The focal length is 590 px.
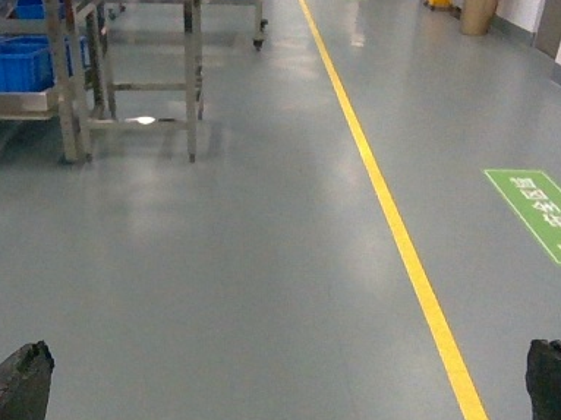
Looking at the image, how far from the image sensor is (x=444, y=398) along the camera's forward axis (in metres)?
1.461

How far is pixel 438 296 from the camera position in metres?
1.843

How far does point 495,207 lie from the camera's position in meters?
2.402

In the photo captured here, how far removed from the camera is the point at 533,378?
10.2 cm

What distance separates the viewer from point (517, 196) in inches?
98.26

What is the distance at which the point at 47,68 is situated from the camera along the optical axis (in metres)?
2.432

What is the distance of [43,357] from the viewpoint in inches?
3.68

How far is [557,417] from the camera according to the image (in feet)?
0.308
